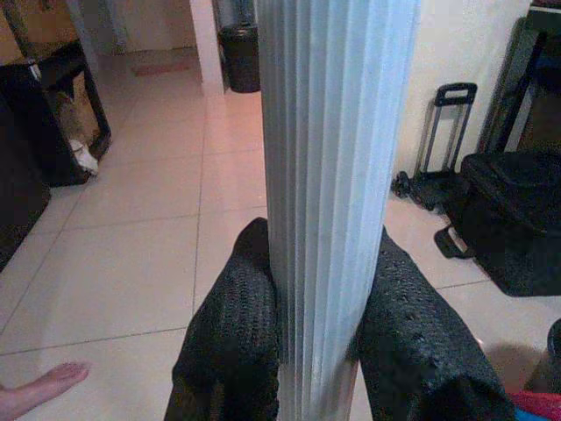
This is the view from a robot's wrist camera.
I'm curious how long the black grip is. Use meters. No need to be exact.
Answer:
~0.14 m
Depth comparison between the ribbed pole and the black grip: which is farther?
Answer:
the black grip
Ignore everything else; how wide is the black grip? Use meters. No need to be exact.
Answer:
~0.07 m
